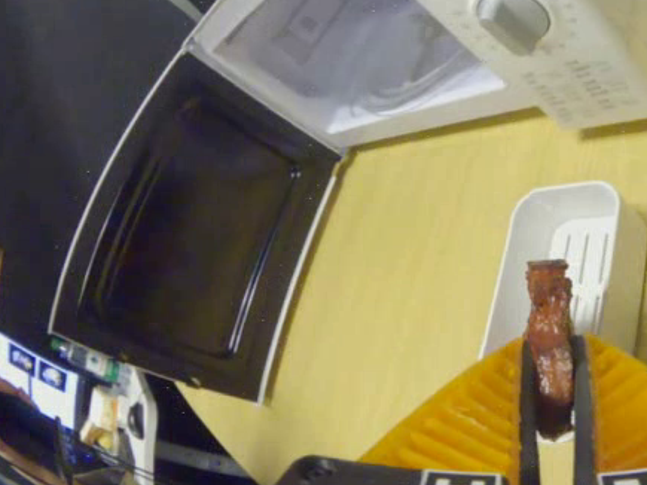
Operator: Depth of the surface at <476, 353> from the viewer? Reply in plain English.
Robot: Estimated at 304 millimetres.
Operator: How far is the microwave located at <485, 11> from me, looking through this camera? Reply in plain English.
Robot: 196 millimetres.
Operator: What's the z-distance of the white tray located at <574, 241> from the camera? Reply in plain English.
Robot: The camera is 248 millimetres from the white tray located at <574, 241>.
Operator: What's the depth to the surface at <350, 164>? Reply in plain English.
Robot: Around 579 millimetres.
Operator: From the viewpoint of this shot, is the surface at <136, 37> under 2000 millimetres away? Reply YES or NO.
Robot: YES
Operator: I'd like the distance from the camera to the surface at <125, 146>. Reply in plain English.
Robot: It's 460 millimetres away.
